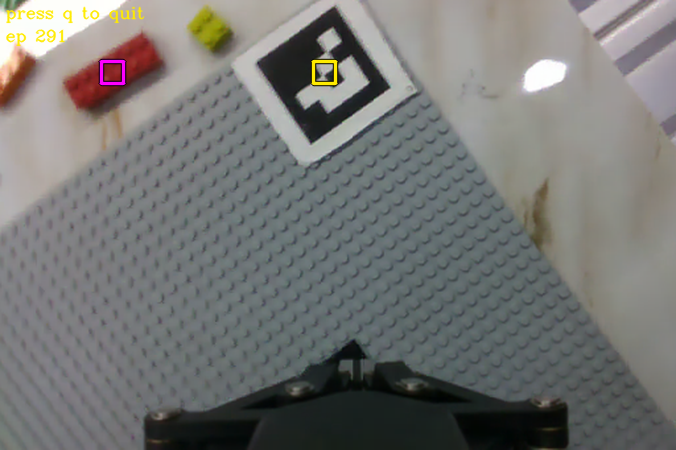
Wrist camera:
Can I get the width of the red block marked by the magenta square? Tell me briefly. About 19 mm, judging by the image.
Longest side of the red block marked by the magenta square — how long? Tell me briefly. Around 51 mm long.
